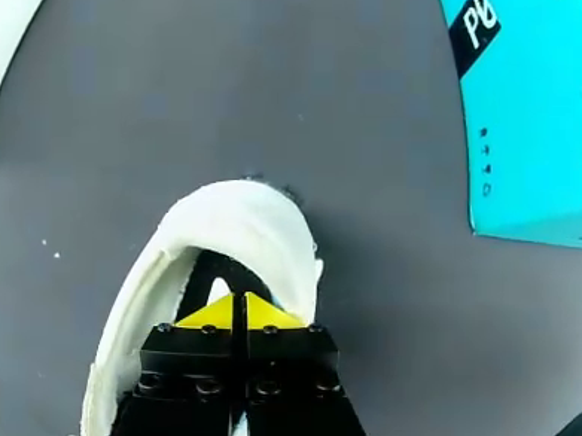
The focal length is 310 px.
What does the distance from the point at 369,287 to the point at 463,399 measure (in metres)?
0.143

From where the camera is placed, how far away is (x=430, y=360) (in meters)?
0.199

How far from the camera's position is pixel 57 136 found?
179 mm

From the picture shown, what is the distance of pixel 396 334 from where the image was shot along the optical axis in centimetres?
19.8

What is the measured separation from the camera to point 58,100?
0.181m

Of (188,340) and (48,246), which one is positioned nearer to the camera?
(188,340)

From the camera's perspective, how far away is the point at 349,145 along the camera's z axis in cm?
20.6

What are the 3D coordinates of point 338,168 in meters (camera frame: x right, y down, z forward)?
(0.031, -0.032, 0.204)

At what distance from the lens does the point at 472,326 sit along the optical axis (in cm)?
20.7

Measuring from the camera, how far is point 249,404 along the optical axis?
0.217 feet

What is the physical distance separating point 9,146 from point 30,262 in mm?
98

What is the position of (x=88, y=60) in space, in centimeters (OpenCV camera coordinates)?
(-15.6, -12.3, 18.7)

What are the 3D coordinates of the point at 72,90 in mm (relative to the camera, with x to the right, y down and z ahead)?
(-165, -95, 183)

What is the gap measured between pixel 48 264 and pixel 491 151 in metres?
0.320

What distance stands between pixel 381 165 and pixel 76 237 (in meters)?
0.212

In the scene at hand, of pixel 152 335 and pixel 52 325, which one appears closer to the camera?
pixel 152 335

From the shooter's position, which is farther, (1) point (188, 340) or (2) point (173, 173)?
(2) point (173, 173)

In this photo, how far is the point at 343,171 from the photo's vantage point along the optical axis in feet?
0.669

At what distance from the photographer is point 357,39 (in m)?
0.218

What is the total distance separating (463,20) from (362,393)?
11.99 inches

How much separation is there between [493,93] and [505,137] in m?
0.037
